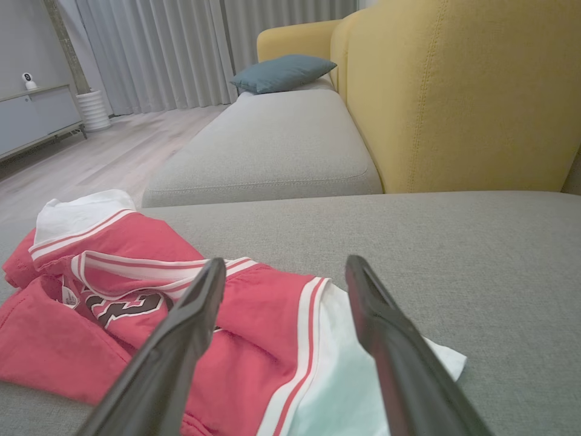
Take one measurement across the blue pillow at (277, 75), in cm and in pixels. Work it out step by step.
True size ≈ 53.6 cm
Edge pixels: (237, 86), (329, 61)
Apparent size = √((329 - 237)² + (86 - 61)²) = 95 px
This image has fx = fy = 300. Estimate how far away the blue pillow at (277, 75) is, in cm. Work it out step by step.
Depth = focal length × true size / apparent size = 300 × 53.6 / 95 = 169.3 cm
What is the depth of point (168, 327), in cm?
7.9
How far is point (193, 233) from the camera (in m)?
0.401
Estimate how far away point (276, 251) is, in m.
0.341
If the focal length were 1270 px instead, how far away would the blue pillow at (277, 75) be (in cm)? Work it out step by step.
Depth = focal length × true size / apparent size = 1270 × 53.6 / 95 = 716.5 cm
